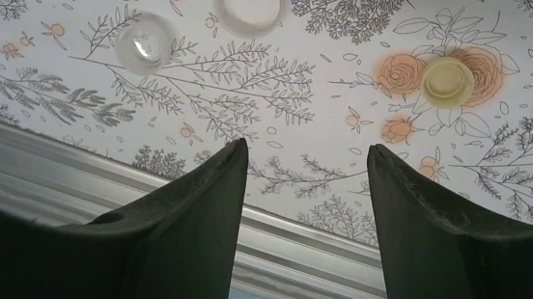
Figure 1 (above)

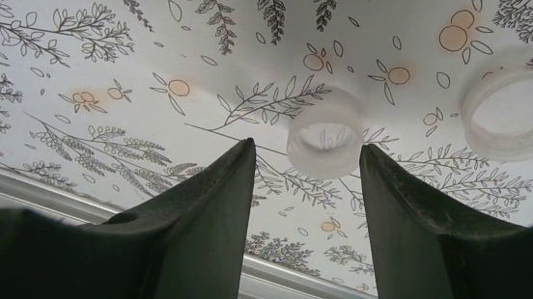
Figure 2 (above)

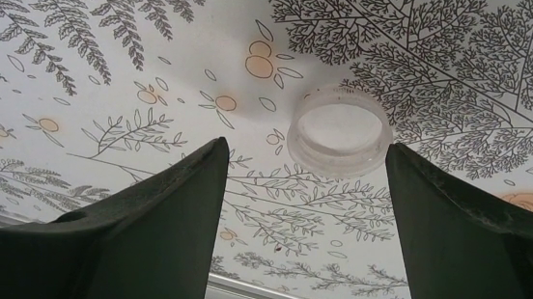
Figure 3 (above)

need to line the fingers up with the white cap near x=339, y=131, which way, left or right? right
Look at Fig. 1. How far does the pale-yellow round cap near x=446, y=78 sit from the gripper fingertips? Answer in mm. approx. 119 millimeters
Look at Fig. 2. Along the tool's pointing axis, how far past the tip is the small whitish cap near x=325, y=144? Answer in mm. approx. 10 millimeters
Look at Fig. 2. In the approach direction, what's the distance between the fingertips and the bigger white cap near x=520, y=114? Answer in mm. approx. 11 millimeters
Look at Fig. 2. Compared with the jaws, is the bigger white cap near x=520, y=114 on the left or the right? right
